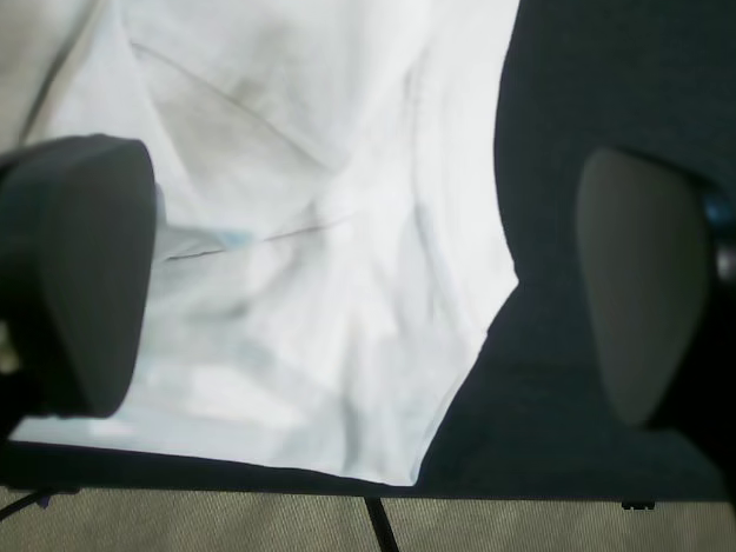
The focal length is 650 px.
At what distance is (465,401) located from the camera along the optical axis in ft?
0.78

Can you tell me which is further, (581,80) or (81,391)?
(581,80)

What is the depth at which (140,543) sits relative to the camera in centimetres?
102.6

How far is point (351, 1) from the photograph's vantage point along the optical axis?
187 millimetres

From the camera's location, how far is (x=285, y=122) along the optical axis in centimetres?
19.3

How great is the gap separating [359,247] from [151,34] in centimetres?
8.9

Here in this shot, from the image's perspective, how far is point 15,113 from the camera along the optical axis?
174 millimetres

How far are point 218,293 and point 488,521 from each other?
1.05 metres

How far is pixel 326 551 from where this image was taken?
3.634ft

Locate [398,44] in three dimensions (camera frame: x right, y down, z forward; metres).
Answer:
(0.009, -0.071, 0.193)

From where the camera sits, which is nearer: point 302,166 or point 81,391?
point 81,391

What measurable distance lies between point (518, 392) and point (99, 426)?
14.4 centimetres

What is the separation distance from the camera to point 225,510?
1045 millimetres

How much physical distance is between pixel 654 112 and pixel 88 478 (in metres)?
0.23

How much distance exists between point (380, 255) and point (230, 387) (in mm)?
65

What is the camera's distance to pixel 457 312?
225mm

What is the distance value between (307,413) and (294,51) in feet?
0.39

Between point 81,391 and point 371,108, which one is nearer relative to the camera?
point 81,391

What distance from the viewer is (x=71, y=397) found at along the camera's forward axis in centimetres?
7.8

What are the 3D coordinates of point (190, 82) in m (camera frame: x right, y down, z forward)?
(-0.051, -0.056, 0.183)

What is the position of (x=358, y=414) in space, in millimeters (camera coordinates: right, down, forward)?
(-4, 48, 227)
